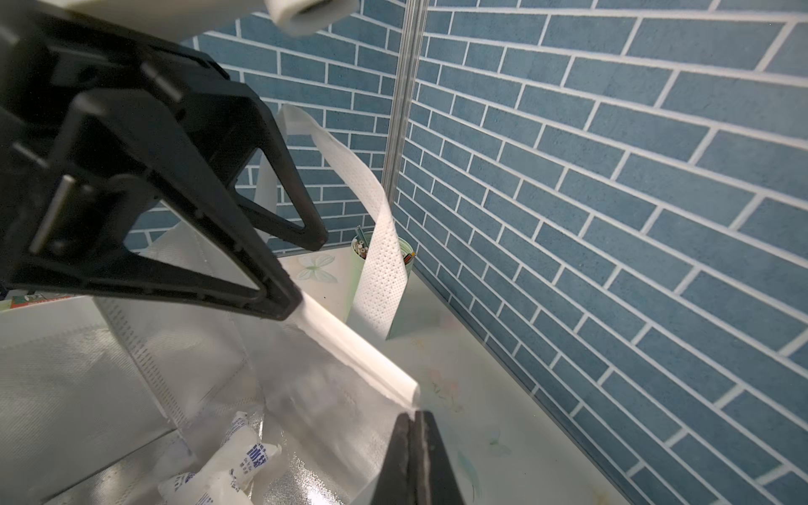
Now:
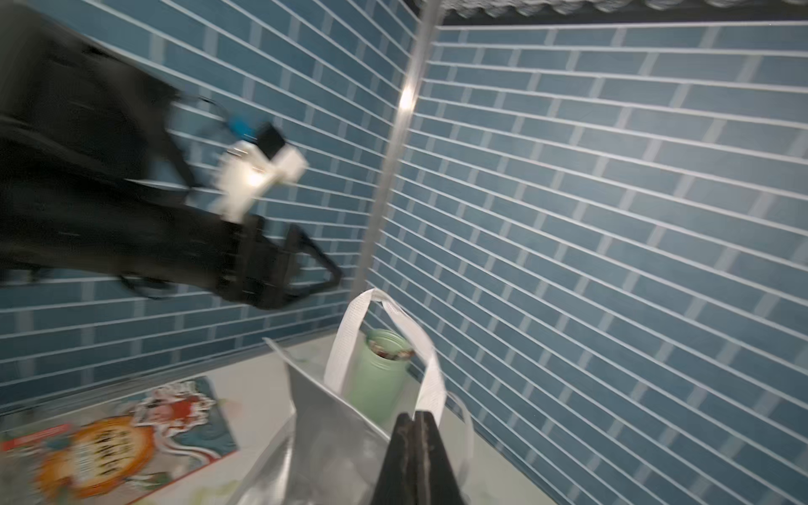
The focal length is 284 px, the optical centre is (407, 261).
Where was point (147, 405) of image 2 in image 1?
hidden
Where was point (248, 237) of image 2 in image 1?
moved
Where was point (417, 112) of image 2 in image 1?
out of view
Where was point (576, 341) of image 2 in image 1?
[662, 241]
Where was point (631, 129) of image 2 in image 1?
out of view
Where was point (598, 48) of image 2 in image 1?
out of view
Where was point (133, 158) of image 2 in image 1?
moved
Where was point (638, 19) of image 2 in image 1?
out of view
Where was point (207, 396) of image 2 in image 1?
hidden
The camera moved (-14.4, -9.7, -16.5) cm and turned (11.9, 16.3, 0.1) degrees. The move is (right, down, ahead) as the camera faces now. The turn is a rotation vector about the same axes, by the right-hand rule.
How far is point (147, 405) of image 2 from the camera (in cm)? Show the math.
Match in image 1: hidden, so can't triangulate
Depth ≈ 48.1 cm
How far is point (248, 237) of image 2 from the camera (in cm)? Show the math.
Match in image 1: it moved, so can't triangulate
Depth ≈ 22.5 cm
